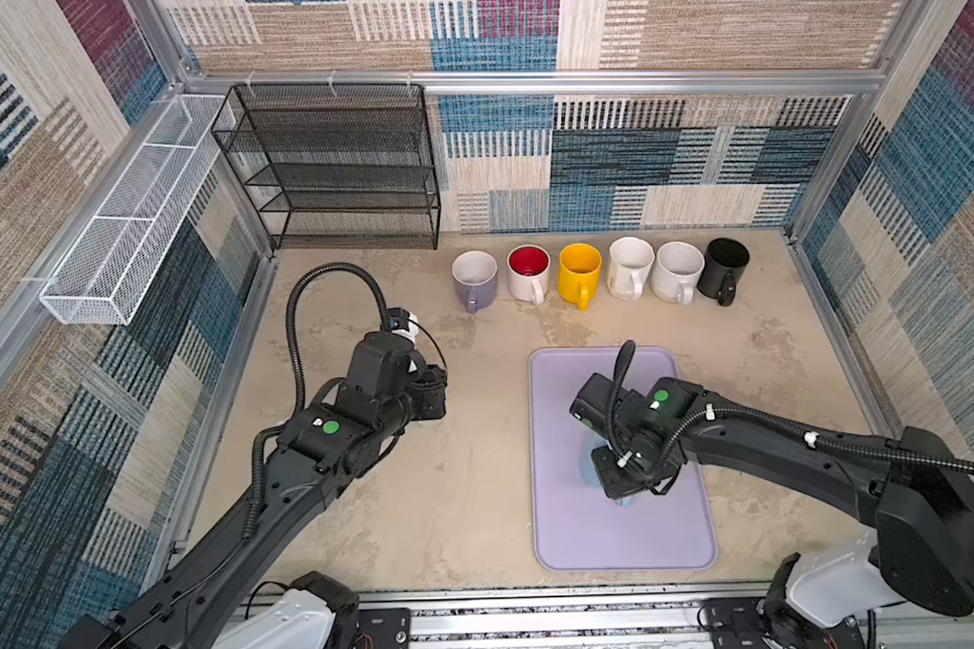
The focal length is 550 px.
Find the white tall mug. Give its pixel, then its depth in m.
(631, 256), 1.078 m
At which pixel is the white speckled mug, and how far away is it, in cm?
(679, 264), 111.1 cm
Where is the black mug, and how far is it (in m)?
(726, 258), 1.070 m
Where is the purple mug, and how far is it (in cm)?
(474, 271), 109.7 cm
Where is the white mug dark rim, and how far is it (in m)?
(528, 264), 1.109 m
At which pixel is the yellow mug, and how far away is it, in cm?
(580, 262), 109.2 cm
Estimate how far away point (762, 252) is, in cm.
120.4
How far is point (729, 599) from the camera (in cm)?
77.3
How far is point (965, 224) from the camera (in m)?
0.81
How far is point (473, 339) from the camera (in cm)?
106.7
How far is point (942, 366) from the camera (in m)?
0.86
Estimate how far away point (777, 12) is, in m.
0.90
